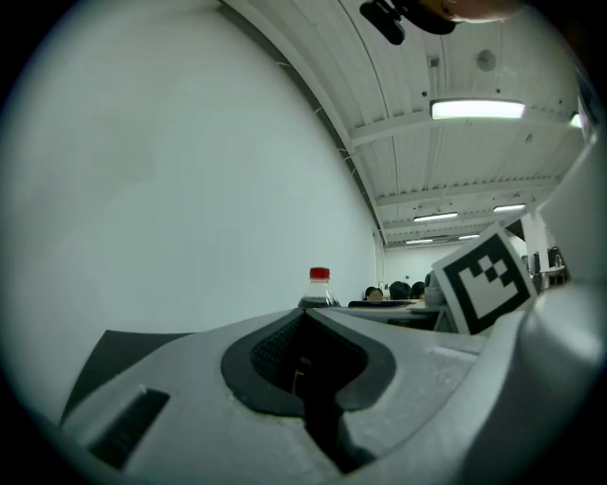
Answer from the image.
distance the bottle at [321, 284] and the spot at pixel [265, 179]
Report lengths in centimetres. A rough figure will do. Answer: about 54 centimetres
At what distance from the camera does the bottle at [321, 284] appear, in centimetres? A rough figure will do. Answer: about 19 centimetres
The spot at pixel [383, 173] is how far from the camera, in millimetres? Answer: about 2199 millimetres
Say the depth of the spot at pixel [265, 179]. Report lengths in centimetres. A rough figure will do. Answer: about 58 centimetres
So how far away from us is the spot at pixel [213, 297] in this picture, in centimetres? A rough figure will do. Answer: about 35 centimetres
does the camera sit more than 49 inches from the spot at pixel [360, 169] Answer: yep
